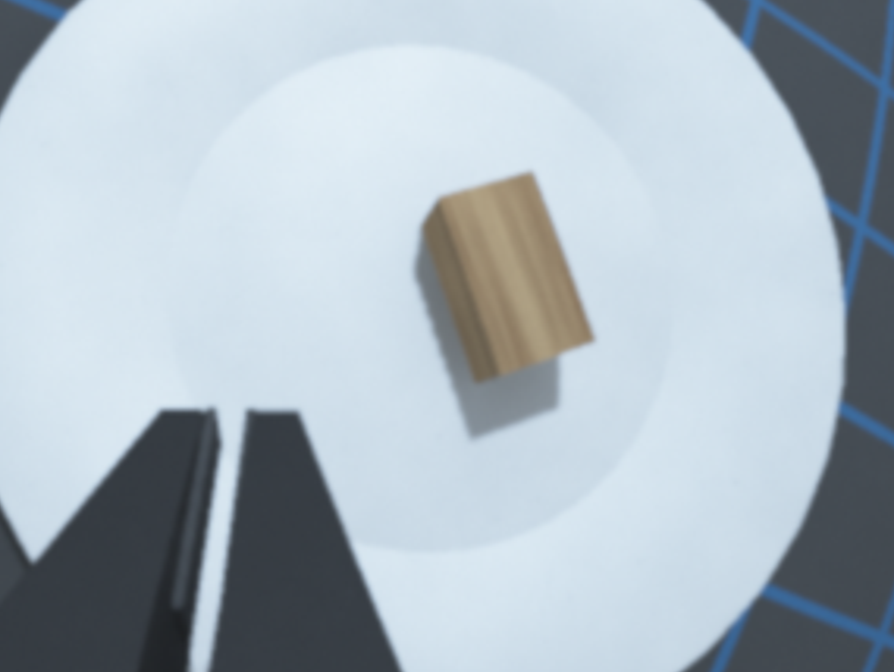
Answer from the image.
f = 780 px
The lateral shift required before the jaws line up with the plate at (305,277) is 0.1 inches to the right.
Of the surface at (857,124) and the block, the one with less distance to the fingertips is the block.
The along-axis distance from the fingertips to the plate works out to 3.5 inches.
